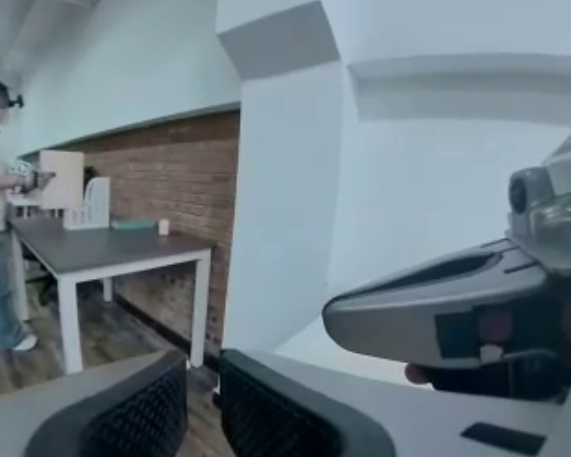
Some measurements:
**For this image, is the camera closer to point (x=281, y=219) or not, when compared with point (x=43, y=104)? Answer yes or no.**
yes

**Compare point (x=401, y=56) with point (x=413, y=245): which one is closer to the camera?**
point (x=401, y=56)

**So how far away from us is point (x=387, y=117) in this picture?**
98.7 cm

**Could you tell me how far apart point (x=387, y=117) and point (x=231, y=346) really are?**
109.7 cm

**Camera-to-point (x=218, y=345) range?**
146.7 cm

